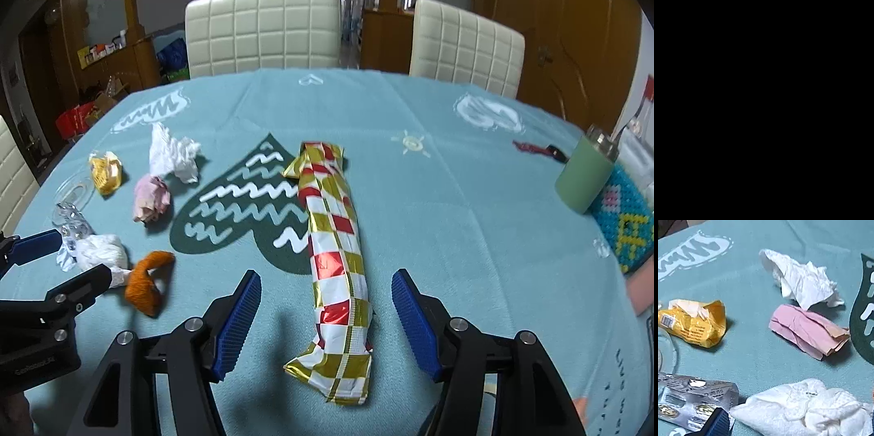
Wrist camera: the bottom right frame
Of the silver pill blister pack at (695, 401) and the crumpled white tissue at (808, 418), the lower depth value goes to the crumpled white tissue.
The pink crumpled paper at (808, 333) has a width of 3 cm.
